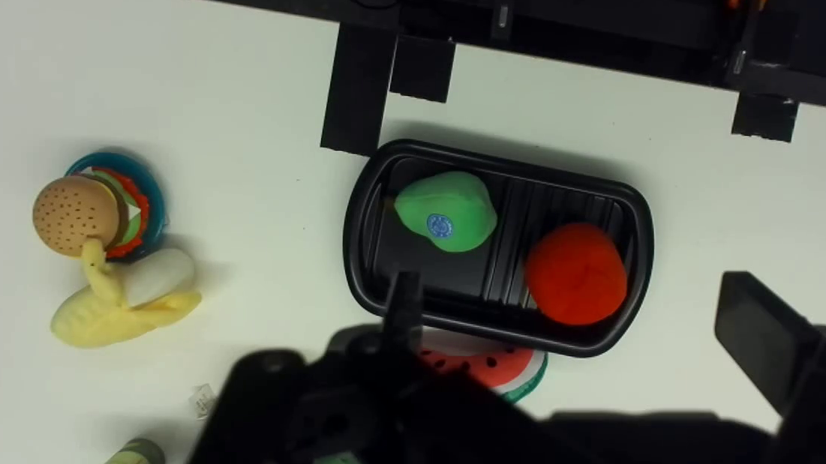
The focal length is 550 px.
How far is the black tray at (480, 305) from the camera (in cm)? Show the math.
True size ≈ 25.8 cm
Opposite edges: (345, 217), (648, 280)
Apparent size = √((648 − 345)² + (280 − 217)²) = 309 px
Distance from the camera = focal length × true size ÷ apparent size = 550 × 25.8 ÷ 309 = 45.9 cm
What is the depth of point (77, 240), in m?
0.438
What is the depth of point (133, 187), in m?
0.476
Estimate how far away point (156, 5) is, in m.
0.471
